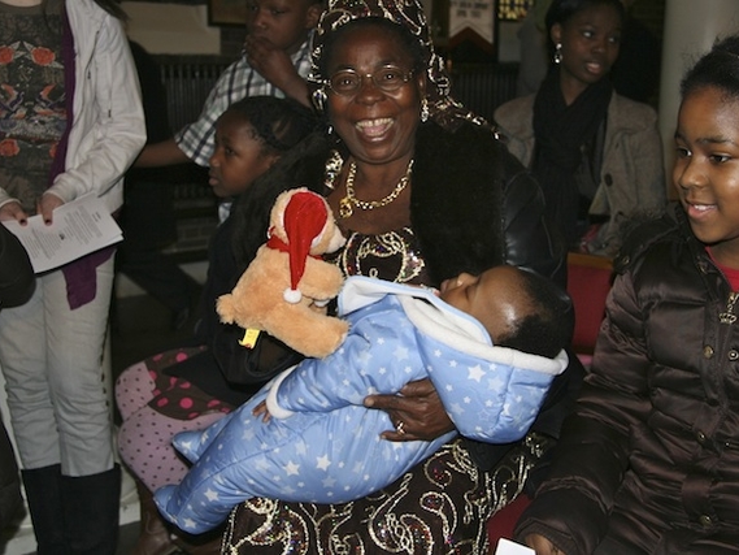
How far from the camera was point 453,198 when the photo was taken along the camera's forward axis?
248cm

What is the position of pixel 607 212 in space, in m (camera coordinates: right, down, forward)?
(1.01, -0.28, 4.14)

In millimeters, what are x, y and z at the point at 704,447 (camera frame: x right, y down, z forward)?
(712, 361, 2072)

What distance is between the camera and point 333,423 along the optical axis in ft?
6.95

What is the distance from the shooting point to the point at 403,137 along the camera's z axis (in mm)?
2597

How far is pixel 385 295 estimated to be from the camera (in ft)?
7.13

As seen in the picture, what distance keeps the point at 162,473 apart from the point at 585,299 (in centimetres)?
137

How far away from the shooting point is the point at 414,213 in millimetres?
2509

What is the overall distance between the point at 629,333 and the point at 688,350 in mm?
169

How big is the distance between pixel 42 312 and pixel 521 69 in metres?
5.15

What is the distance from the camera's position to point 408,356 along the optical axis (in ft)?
6.77

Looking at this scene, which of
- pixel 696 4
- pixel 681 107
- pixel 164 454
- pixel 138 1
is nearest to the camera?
pixel 681 107

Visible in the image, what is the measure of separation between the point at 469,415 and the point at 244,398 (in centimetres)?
110

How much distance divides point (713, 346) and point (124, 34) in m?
2.19

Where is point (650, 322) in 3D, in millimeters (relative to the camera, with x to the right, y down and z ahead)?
(615, 100, 2139)

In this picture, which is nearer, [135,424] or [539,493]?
[539,493]

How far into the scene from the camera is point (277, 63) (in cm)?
349

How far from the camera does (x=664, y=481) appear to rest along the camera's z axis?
2.15m

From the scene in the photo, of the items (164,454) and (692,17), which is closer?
(164,454)

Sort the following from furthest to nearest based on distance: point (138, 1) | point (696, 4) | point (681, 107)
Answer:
point (138, 1) > point (696, 4) > point (681, 107)

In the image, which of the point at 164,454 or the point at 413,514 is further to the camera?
the point at 164,454

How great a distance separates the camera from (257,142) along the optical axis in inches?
124

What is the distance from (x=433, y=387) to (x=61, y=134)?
5.39 feet
